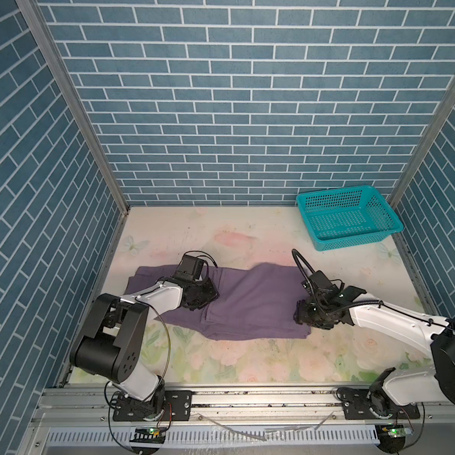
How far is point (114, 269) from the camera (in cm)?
103.5
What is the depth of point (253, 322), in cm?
89.8
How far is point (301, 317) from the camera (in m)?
0.78
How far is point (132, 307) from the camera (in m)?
0.48
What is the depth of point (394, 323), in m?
0.52
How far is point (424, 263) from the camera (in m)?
1.05
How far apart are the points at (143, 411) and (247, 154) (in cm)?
86.2
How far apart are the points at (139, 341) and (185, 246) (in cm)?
63.3
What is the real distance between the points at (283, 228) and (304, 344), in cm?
47.2
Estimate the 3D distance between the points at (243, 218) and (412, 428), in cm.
86.6
